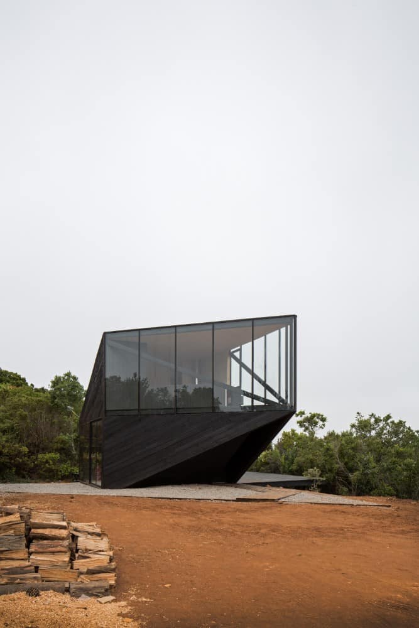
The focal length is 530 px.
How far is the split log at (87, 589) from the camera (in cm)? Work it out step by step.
Edge pixels: (69, 590), (110, 587)
Real span: about 37.2 cm
Apparent span = sqrt((110 - 69)^2 + (590 - 587)^2) = 41 px
Depth = focal length * real span / apparent span = 530 * 37.2 / 41 = 480.9 cm
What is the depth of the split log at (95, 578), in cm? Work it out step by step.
Edge pixels: (78, 580), (116, 579)
Real span: about 36.6 cm
Apparent span = sqrt((116 - 78)^2 + (580 - 579)^2) = 38 px
Depth = focal length * real span / apparent span = 530 * 36.6 / 38 = 510.5 cm
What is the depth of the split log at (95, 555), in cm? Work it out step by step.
Edge pixels: (76, 557), (113, 555)
Real span: about 38.5 cm
Apparent span = sqrt((113 - 76)^2 + (557 - 555)^2) = 37 px
Depth = focal length * real span / apparent span = 530 * 38.5 / 37 = 551.5 cm
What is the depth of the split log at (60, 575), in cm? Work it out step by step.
Edge pixels: (39, 575), (78, 575)
Real span: about 36.3 cm
Apparent span = 78 - 39 = 39 px
Depth = focal length * real span / apparent span = 530 * 36.3 / 39 = 493.3 cm
